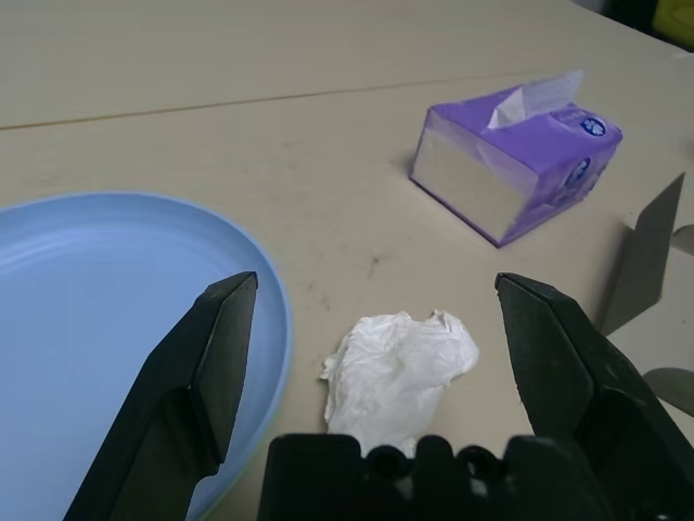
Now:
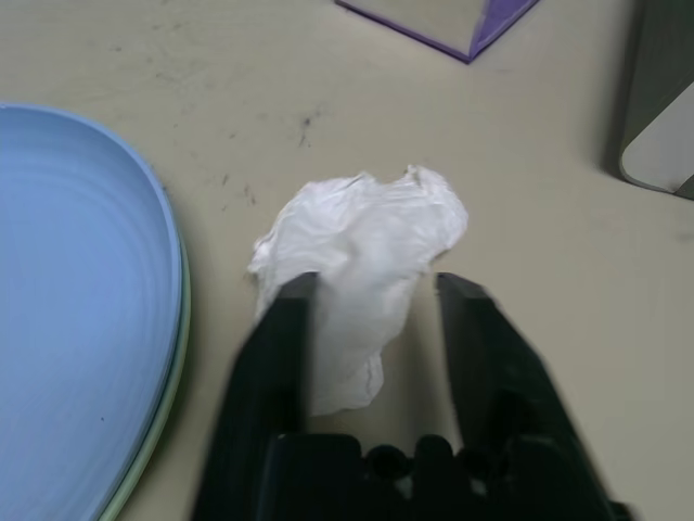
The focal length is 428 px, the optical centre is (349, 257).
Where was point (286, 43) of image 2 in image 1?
[369, 199]
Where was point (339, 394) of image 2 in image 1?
hidden
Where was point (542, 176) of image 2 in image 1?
hidden
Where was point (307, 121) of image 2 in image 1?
[376, 260]
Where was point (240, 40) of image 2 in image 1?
[335, 188]
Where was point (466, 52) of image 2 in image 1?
[498, 240]
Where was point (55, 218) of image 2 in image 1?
[192, 285]
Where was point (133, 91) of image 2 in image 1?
[252, 205]
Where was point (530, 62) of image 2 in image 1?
[543, 258]
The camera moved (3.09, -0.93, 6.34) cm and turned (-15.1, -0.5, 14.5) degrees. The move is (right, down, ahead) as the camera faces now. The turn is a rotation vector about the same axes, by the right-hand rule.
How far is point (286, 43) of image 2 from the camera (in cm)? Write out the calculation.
Match in image 1: (369, 199)
Lens distortion: small
Corrected for the turn = (369, 199) rotated by (15.1, 0.5, -14.5) degrees = (343, 74)
Disparity in x = 343 - 286 = 57 px
Pixels from centre = 343 - 349 = -6 px
Depth = (focal length * move right - pixels from centre * move ahead) / disparity = (428 * 3.09 - (-6) * 6.34) / 57 = (1322.52 - (-38.04)) / 57 = 1360.56 / 57 = 23.9 cm
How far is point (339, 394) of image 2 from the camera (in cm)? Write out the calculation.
Match in image 1: hidden, so can't triangulate
Depth by eye ≈ 12.9 cm
